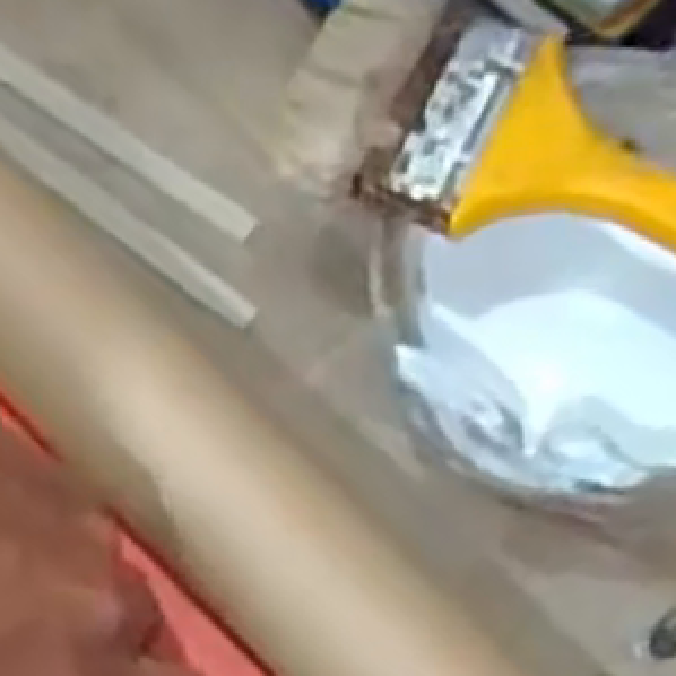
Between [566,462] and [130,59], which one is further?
[130,59]

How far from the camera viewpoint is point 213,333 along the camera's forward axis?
537 millimetres

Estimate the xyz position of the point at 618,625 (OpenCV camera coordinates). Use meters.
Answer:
(0.090, 0.093, 0.504)

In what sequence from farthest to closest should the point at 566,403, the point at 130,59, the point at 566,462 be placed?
the point at 130,59
the point at 566,403
the point at 566,462

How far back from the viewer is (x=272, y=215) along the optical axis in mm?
560

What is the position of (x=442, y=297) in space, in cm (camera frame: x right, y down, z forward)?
(3.5, -1.4, 52.3)

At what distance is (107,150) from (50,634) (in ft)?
0.725

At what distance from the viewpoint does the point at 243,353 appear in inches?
20.98

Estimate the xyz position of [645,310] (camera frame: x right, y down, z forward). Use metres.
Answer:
(0.101, -0.009, 0.514)

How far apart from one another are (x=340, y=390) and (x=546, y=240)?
0.085 meters

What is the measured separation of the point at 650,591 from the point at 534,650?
48 millimetres

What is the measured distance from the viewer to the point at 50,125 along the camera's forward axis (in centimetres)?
56.6

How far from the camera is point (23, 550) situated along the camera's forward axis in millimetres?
393

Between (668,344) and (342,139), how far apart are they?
0.130 metres

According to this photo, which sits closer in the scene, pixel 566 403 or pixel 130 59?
pixel 566 403

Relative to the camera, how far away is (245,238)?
1.827 feet

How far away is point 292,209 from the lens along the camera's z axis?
0.561 m

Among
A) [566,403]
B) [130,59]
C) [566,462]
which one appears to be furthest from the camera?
[130,59]

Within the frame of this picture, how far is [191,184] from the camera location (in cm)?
56.3

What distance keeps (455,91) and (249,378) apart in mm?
120

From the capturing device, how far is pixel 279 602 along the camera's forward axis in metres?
0.464

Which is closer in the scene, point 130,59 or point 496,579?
point 496,579

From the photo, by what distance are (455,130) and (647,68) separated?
0.251 feet
